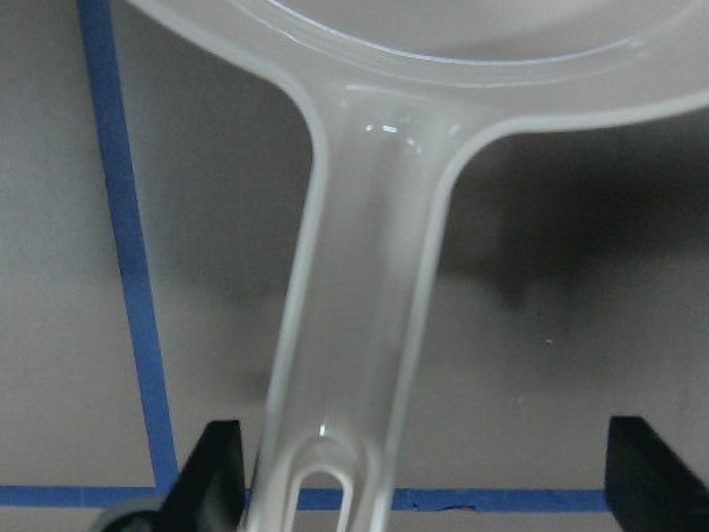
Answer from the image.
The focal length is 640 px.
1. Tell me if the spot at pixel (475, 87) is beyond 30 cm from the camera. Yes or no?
no
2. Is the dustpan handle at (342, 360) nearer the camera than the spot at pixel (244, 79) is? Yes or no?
yes
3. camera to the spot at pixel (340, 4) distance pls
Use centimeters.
18.4 cm
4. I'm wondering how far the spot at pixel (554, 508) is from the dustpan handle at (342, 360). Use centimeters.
11.8 cm
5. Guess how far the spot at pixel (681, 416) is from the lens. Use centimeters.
21.7 cm
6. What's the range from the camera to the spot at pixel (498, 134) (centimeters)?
16.7 cm
